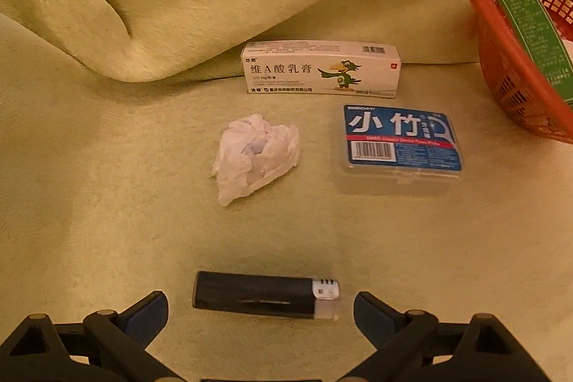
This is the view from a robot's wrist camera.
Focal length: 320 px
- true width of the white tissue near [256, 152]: 62 mm
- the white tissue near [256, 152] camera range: 190 mm
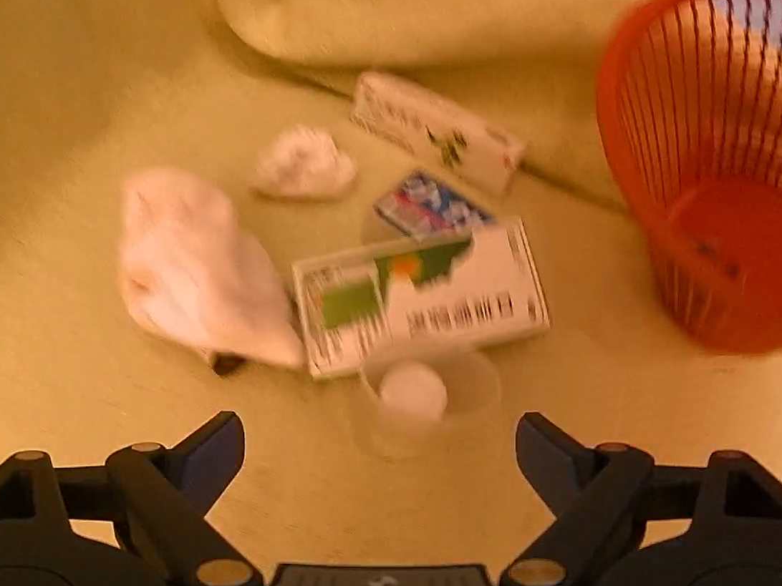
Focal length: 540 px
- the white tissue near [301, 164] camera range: 297 mm
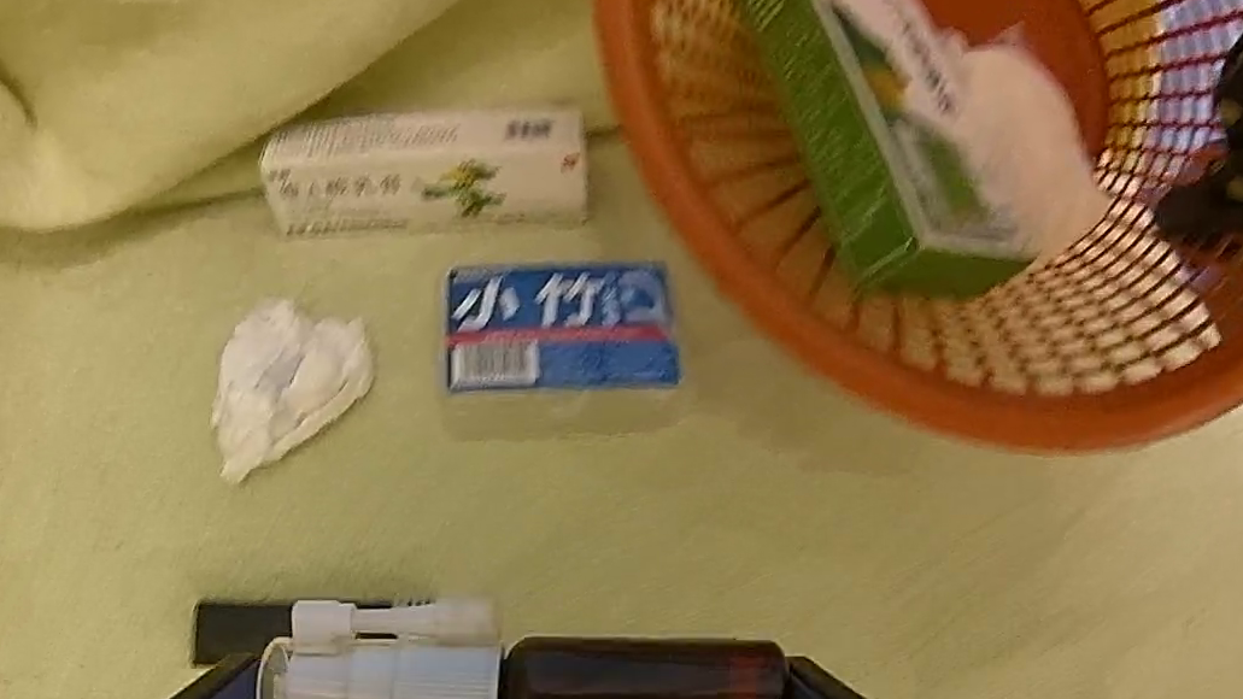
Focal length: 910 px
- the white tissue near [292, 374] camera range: 297 mm
